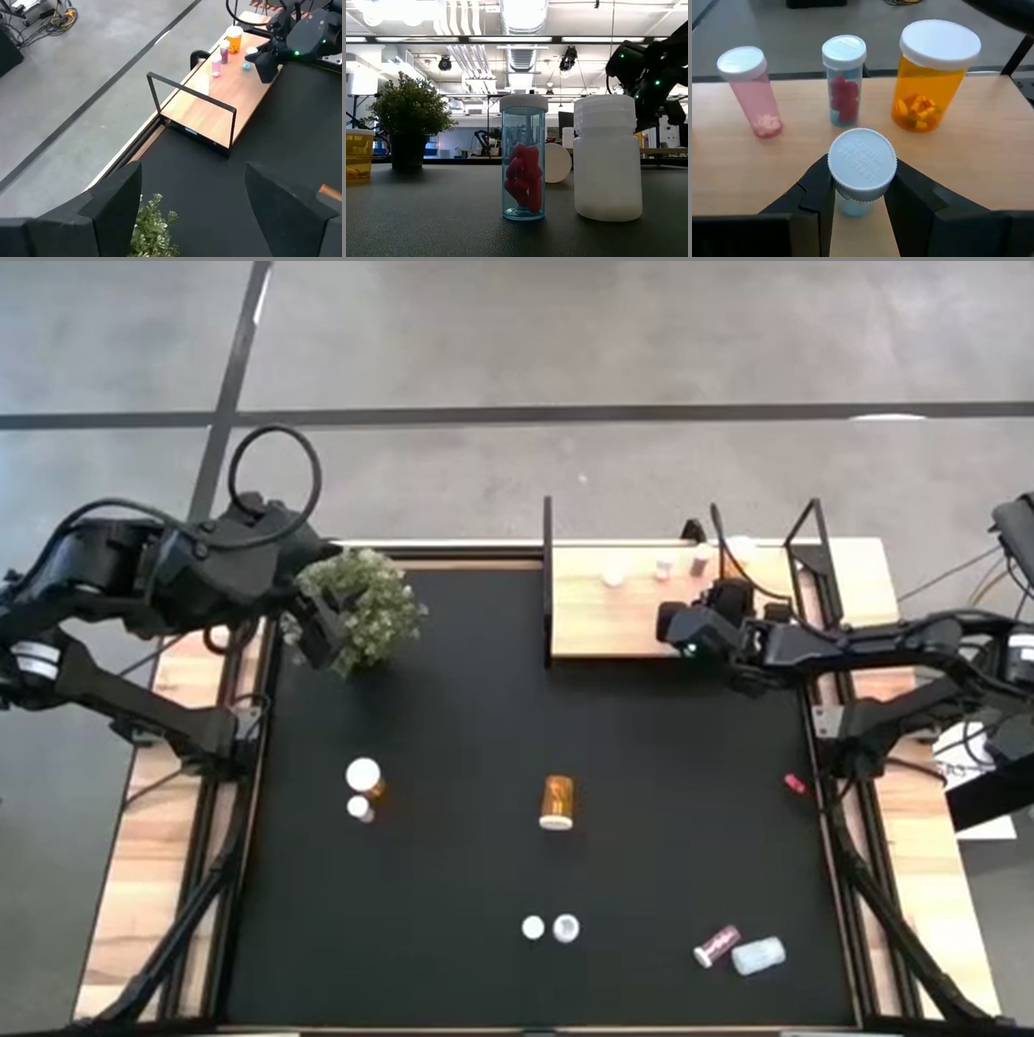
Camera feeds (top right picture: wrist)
how wide is the white-capped bottle near (862, 170), more than 0.04 m?
No.
